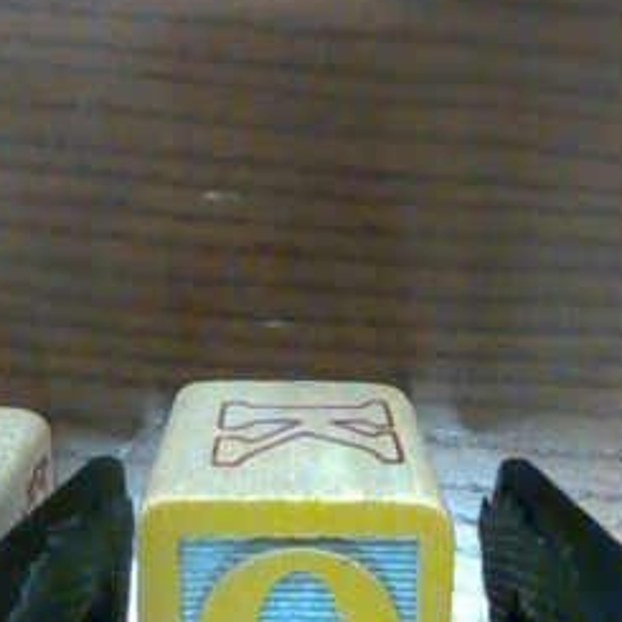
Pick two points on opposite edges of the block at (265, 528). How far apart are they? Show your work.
Real span ≈ 2.9 cm
Opposite edges: (140, 528), (450, 528)
Span in pixels = 450 - 140 = 310 px
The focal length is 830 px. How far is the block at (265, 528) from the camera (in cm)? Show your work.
Depth = focal length * real span / span in pixels = 830 * 2.9 / 310 = 7.8 cm
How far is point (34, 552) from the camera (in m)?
0.07
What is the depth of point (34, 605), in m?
0.06
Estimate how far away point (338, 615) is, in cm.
7.7
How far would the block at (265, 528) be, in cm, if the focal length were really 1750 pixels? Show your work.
Depth = focal length * real span / span in pixels = 1750 * 2.9 / 310 = 16.4 cm
